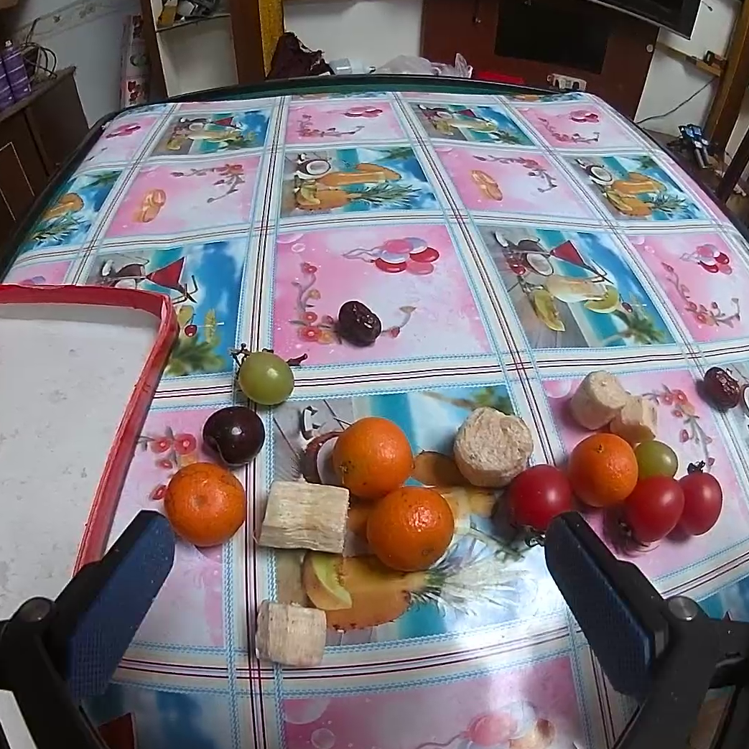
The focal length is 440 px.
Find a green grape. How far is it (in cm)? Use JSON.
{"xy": [263, 374], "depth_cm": 20.9}
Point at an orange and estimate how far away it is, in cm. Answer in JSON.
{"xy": [410, 523], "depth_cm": 15.9}
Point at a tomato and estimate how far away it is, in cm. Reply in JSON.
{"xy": [653, 507], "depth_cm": 16.5}
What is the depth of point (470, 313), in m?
0.263
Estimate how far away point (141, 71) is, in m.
1.035
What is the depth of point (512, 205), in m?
0.334
